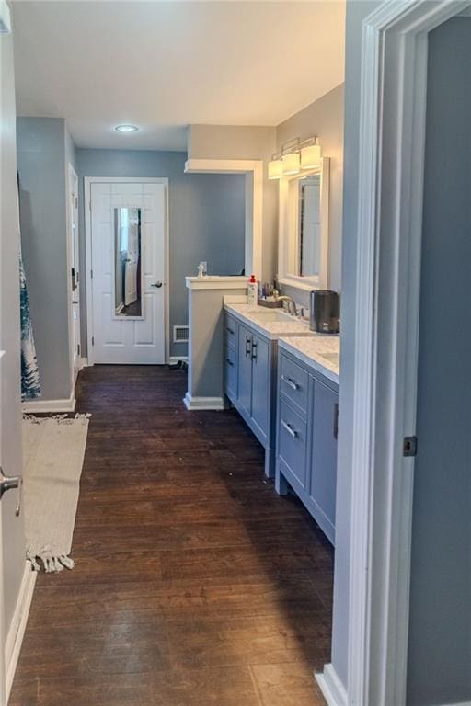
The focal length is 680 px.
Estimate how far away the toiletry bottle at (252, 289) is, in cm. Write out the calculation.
Edges: (252, 274), (252, 305)
Actual size ≈ 25.1 cm
Size in pixels = 305 − 274 = 31 px
Distance from the camera = focal length × actual size ÷ size in pixels = 680 × 25.1 ÷ 31 = 550.6 cm
